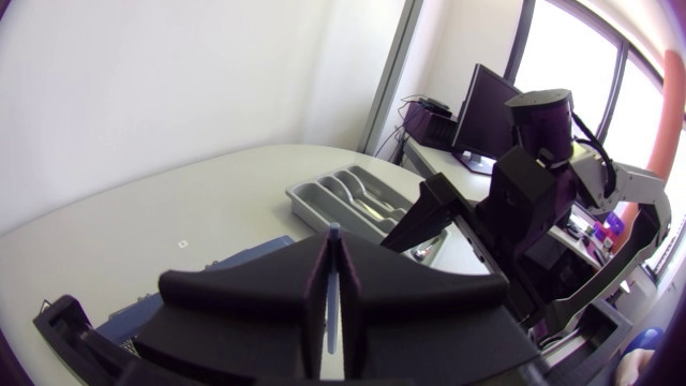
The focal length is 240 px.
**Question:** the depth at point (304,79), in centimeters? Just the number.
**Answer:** 84.6

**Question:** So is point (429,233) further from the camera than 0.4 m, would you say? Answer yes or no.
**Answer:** no

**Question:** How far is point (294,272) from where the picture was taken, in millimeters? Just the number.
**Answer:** 58

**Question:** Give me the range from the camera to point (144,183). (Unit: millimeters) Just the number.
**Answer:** 485

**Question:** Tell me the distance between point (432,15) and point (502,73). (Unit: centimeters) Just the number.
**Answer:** 76.4

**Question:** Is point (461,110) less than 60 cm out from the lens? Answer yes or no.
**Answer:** no

